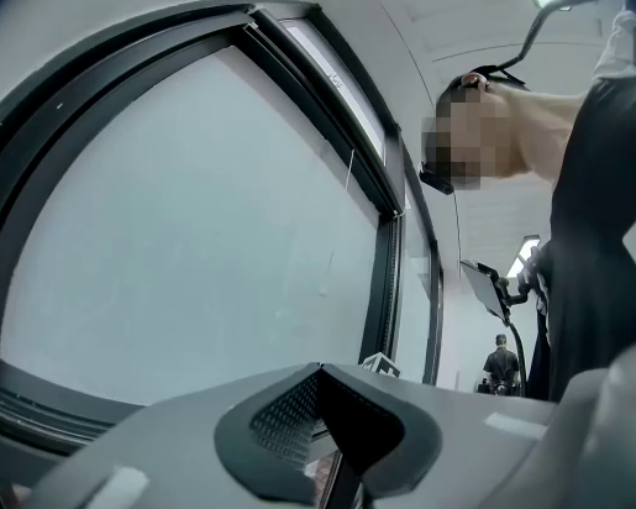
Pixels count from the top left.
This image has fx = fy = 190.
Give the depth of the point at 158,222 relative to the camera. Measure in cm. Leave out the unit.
21.0

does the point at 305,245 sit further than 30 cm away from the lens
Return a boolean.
True

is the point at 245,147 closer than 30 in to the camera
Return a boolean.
True

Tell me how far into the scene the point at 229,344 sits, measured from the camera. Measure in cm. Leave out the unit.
26.3

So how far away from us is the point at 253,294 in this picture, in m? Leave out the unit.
0.311

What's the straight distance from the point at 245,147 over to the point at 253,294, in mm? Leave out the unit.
277

